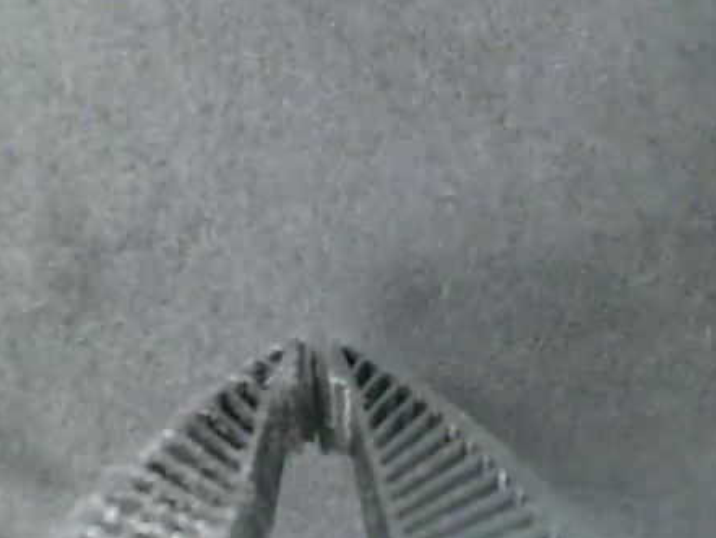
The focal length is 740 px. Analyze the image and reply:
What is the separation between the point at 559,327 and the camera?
148 millimetres

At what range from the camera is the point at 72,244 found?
156mm

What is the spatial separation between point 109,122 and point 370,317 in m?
0.07

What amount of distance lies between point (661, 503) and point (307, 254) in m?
0.09

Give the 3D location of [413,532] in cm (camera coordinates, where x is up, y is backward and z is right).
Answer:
(-3.1, -8.8, 0.7)

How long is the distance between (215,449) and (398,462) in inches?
0.98

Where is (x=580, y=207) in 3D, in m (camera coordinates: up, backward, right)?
(0.013, -0.149, 0.045)

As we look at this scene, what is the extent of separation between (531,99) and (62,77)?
3.89 inches

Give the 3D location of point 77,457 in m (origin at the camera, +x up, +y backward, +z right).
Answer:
(-0.038, -0.153, -0.057)

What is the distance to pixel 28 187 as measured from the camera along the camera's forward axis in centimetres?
15.7

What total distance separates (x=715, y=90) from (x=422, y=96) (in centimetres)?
5.9

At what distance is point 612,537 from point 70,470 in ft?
0.36

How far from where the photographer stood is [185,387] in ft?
0.50

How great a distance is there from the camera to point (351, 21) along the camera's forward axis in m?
0.15

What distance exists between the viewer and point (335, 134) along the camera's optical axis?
154 millimetres

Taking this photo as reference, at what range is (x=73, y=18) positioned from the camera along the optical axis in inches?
6.26

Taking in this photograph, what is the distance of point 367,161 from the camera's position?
0.15m

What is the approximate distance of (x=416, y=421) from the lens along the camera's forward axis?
10.7 centimetres
